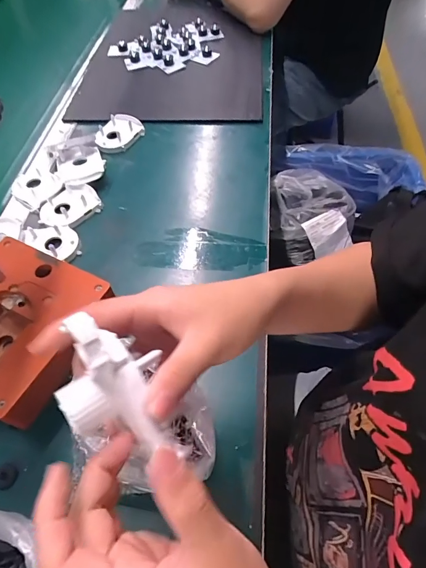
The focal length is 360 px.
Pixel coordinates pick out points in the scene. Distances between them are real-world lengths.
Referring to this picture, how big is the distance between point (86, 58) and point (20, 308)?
63.7cm

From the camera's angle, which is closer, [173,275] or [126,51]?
[173,275]

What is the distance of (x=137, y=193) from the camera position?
53.8 cm

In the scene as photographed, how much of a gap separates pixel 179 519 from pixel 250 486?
0.202 m

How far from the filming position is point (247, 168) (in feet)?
1.842

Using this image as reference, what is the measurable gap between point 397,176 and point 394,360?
65.9 centimetres

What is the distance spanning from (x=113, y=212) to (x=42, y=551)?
0.438 m

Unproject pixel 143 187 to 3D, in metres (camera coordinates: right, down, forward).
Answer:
(-0.104, -0.145, 0.541)

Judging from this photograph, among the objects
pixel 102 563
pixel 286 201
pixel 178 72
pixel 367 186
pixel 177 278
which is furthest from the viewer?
pixel 367 186

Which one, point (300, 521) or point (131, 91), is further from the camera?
point (131, 91)

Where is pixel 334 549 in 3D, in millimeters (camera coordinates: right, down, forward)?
(91, 200, 272)

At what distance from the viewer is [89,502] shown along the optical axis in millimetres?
180

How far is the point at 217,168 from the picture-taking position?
560mm

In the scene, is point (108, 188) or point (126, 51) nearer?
point (108, 188)

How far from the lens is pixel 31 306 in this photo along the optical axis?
0.366 metres

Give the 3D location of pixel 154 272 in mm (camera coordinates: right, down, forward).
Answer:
(-75, -15, 462)

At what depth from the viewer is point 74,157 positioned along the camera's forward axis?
56.6 centimetres

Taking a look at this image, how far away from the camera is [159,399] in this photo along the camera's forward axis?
0.581 ft

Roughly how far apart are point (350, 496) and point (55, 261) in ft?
1.131

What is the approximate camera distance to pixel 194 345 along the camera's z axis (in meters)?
0.202

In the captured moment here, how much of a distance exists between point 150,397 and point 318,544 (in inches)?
8.87

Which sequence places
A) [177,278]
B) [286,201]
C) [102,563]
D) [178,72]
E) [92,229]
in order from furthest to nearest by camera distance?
[178,72] → [286,201] → [92,229] → [177,278] → [102,563]

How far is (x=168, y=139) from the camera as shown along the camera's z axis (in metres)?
0.612
